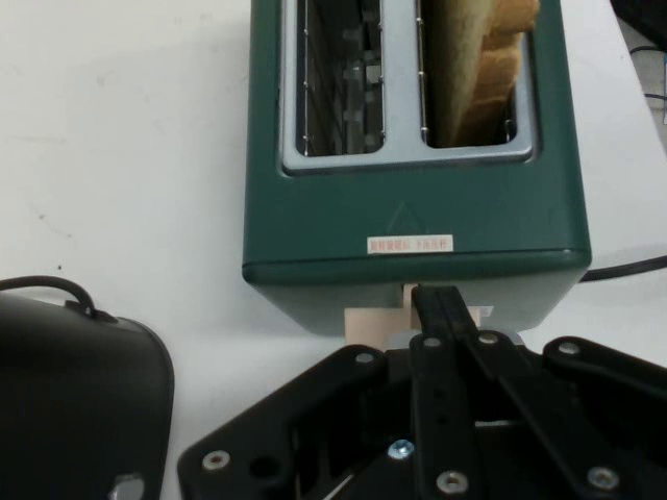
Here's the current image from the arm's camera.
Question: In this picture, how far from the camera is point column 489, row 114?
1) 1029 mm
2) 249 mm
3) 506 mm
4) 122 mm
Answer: 2) 249 mm

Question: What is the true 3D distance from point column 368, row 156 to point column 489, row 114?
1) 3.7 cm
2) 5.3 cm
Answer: 2) 5.3 cm

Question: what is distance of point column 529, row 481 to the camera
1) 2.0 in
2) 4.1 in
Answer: 2) 4.1 in

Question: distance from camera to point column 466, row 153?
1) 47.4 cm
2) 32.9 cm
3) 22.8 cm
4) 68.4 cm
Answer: 3) 22.8 cm

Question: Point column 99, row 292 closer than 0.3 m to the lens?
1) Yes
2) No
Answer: 2) No

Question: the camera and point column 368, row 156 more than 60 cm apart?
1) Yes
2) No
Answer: 2) No

